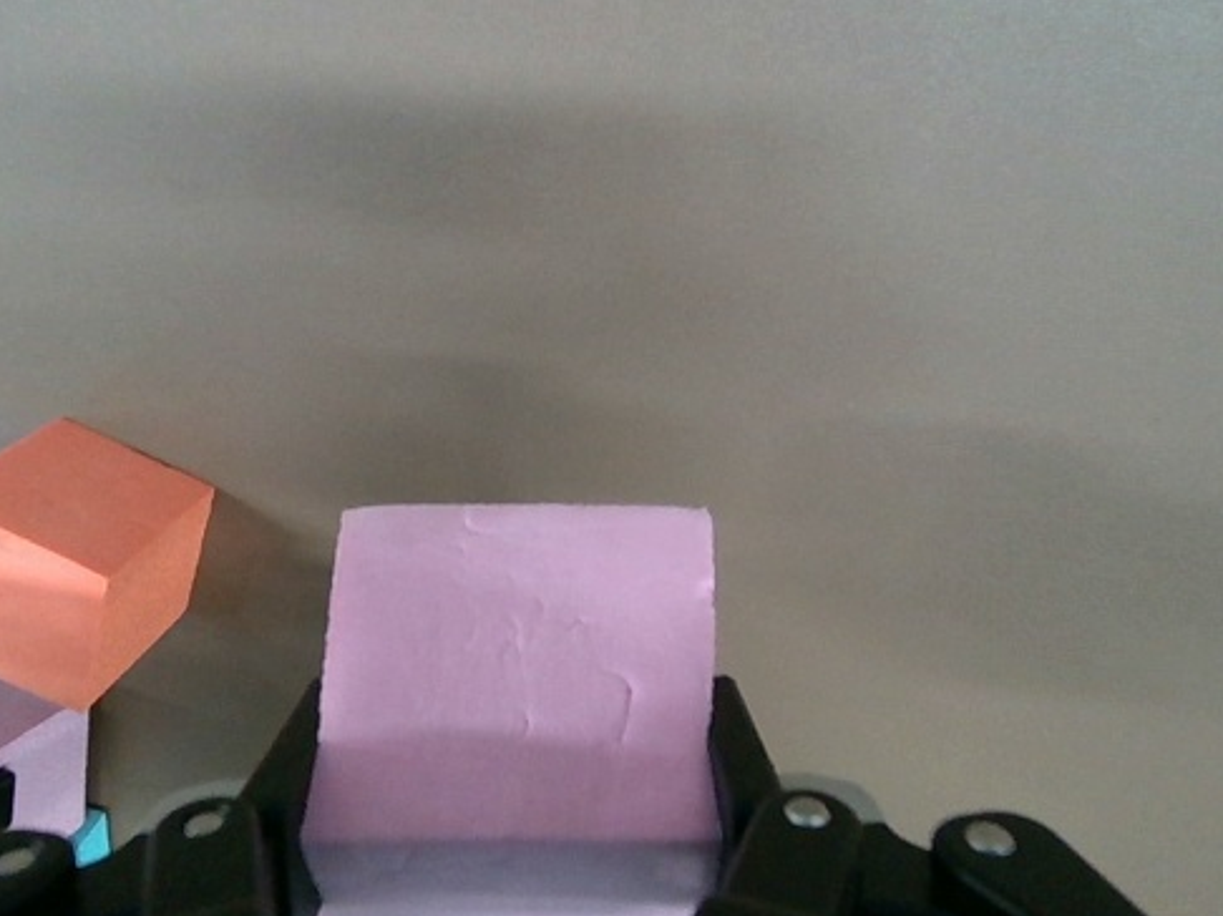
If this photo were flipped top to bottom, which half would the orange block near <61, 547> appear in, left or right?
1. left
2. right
1
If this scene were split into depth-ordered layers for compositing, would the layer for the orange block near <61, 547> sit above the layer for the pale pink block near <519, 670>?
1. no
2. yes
1
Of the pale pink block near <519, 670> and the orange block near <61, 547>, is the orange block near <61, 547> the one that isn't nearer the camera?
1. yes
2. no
1
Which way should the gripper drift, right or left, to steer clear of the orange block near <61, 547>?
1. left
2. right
2
